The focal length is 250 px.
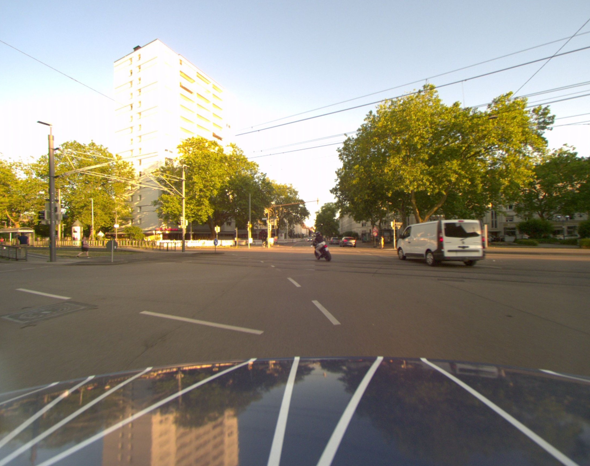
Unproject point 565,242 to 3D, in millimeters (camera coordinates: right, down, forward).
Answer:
(34126, 1193, 30696)

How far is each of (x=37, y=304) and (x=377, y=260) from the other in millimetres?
14014

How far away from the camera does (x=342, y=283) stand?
7.94 m

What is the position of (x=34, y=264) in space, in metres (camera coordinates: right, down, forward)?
(-15.62, 1.91, 14.92)

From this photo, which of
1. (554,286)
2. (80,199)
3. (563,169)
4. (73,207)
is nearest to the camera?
(554,286)

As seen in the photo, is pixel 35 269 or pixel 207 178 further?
pixel 207 178

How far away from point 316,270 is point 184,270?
615 centimetres

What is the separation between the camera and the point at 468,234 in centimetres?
1070

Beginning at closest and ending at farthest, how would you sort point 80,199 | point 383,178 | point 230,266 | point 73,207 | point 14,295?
point 14,295, point 230,266, point 383,178, point 80,199, point 73,207

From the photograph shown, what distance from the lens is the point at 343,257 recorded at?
16662 mm

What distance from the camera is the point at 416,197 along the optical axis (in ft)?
120

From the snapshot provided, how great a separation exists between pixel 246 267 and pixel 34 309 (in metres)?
7.28

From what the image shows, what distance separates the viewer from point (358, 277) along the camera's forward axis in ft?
28.5

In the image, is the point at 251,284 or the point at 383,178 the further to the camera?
the point at 383,178

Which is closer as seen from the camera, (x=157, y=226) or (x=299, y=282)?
(x=299, y=282)

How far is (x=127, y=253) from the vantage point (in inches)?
931

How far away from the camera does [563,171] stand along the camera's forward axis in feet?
132

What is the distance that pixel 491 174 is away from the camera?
1141 inches

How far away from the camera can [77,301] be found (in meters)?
6.64

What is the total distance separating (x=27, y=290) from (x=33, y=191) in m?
57.0

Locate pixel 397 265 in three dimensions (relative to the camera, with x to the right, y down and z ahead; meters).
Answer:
(5.06, 1.58, 12.04)

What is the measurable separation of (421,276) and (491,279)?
2143mm

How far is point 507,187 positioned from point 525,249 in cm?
722
